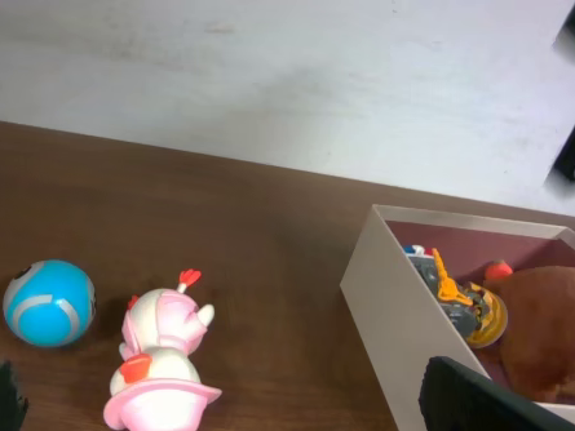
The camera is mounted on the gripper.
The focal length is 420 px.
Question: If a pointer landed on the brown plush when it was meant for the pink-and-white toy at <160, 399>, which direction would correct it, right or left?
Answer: Left

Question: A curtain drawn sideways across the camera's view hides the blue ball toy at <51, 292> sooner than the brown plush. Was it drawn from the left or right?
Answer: Left

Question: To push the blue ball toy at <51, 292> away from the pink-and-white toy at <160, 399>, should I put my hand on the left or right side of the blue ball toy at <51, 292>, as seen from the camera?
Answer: Right

